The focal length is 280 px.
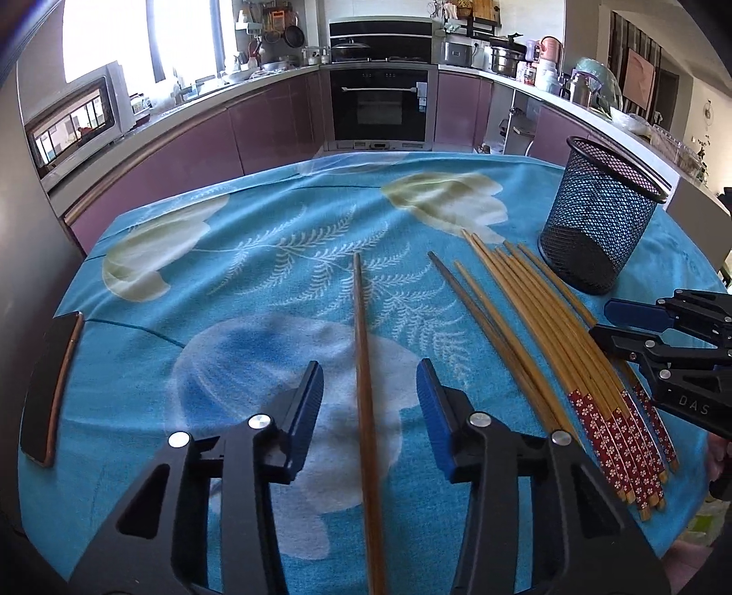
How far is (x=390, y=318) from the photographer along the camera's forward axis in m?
0.16

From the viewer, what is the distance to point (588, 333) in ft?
0.47

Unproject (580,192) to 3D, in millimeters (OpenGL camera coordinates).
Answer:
(144, 71, -141)

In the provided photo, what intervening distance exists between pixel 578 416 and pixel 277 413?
0.15 metres

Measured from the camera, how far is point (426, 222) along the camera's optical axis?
0.733ft

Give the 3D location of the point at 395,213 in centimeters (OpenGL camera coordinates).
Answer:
(2.2, 7.0, -23.1)

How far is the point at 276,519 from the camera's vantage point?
0.293 feet

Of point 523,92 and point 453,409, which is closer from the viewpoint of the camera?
point 453,409

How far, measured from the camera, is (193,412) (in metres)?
0.12

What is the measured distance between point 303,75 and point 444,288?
193.7cm

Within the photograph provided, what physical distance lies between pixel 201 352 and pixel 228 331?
0.070 ft

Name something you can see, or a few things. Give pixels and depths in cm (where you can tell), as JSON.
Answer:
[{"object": "dark phone", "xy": [51, 385]}, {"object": "blue flowered cloth", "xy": [256, 256], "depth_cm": 19.4}]

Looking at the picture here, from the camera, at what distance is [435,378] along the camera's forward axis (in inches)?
3.93

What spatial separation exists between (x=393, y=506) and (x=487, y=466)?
0.06 meters

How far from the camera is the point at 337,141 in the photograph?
2125 mm

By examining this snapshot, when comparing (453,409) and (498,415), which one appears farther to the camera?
(498,415)

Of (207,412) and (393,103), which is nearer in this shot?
(207,412)

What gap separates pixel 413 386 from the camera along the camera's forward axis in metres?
0.14
